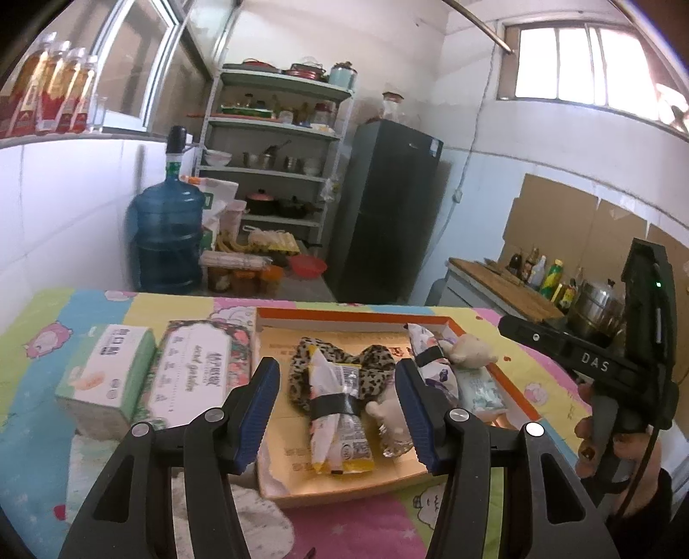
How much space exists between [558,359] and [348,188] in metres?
2.115

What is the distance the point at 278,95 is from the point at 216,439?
2325 millimetres

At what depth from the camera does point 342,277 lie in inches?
80.39

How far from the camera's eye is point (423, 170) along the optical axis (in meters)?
1.780

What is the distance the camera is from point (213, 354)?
0.624 feet

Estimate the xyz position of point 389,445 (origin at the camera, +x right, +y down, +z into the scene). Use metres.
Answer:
(0.039, 0.121, 0.186)

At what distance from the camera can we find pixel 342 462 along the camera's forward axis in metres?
0.172

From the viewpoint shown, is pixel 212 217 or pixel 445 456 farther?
pixel 212 217

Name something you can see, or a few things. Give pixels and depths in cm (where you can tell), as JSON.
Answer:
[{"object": "orange-rimmed tray", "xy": [344, 316], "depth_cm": 35.1}, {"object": "green-and-white box", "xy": [107, 378]}, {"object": "pale tissue pack", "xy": [478, 387], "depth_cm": 25.9}, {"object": "floral box", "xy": [193, 374], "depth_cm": 16.6}, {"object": "beige plush toy", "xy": [469, 348], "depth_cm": 27.6}, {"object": "yellow-and-white packet", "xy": [340, 430], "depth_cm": 18.5}]

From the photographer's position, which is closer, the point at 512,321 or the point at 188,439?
the point at 188,439

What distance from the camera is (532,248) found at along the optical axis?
4.100 ft

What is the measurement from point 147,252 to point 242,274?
0.373 m

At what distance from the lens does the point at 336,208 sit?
7.269 ft

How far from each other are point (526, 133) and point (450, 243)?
107.6cm

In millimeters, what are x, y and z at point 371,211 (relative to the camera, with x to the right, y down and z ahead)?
(228, -603, 1854)

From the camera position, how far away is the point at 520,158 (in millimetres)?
1278

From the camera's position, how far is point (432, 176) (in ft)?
5.991

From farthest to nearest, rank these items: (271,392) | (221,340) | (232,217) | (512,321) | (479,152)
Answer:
(479,152) → (232,217) → (221,340) → (512,321) → (271,392)
